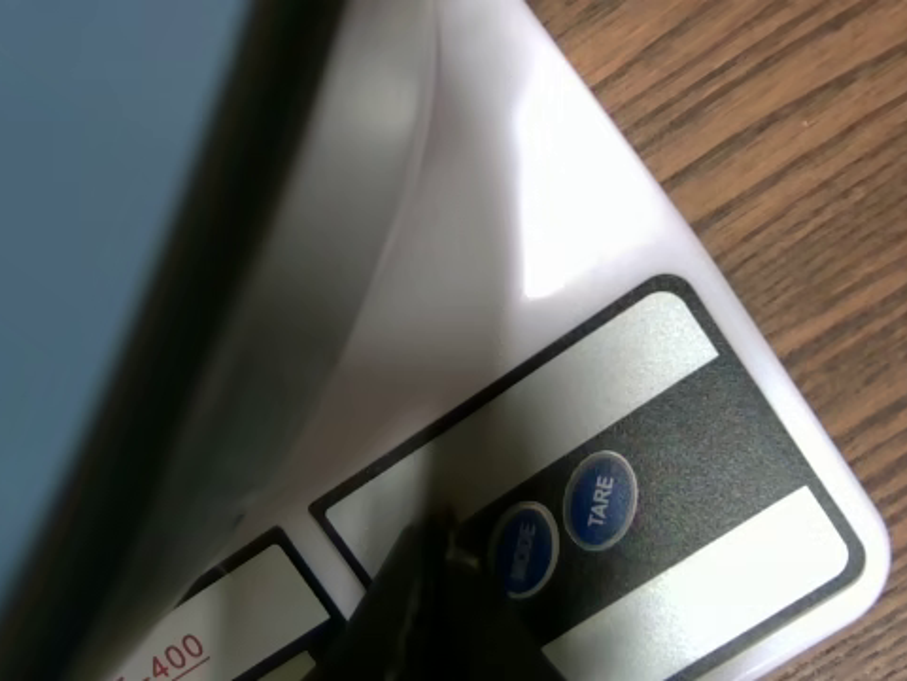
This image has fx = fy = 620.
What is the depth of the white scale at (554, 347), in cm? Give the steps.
Real size ≈ 9.0 cm
Opposite edges: (345, 354), (867, 607)
Size in the image = √((867 − 345)² + (607 − 354)²) = 580 px
Depth = focal length × real size / size in the image = 620 × 9.0 / 580 = 9.6 cm
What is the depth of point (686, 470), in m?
0.093
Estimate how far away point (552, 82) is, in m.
0.095
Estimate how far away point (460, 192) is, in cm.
9.6
